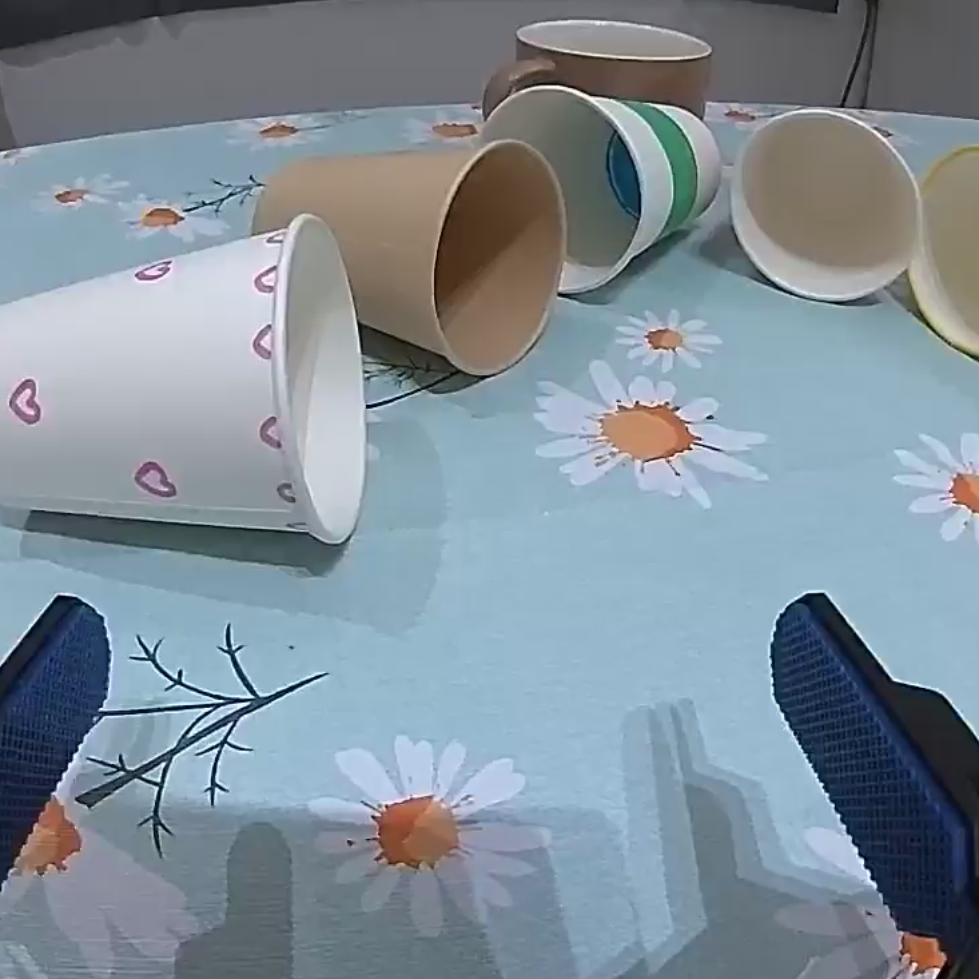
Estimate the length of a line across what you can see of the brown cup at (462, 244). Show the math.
Real span ≈ 9.8 cm
Opposite edges: (290, 163), (557, 289)
Span in the image = √((557 - 290)² + (289 - 163)²) = 295 px
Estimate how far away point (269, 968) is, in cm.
10.7
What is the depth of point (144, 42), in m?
0.917
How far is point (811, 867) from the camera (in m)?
0.118
